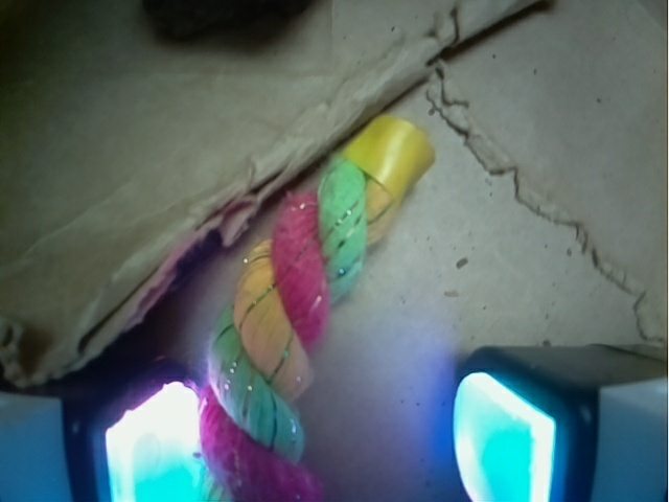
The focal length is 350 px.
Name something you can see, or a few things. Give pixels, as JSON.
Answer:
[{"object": "multicolored rope", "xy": [298, 303]}]

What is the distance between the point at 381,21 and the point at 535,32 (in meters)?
0.04

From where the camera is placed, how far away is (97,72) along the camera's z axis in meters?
0.07

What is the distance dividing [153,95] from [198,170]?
0.78 inches

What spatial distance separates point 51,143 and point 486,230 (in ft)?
0.32

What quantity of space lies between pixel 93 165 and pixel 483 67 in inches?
3.45

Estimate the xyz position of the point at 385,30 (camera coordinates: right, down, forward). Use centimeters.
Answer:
(1.5, -4.8, 7.2)

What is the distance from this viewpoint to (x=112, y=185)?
0.231 feet

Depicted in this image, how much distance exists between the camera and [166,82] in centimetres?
7.2

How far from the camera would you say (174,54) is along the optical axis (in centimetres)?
7.2

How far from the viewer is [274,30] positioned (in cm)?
7.3

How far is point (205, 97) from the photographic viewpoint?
7.3cm

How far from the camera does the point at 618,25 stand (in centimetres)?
6.8

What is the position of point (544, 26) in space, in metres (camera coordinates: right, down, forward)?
(0.051, -0.051, 0.071)

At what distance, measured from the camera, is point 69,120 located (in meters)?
0.07
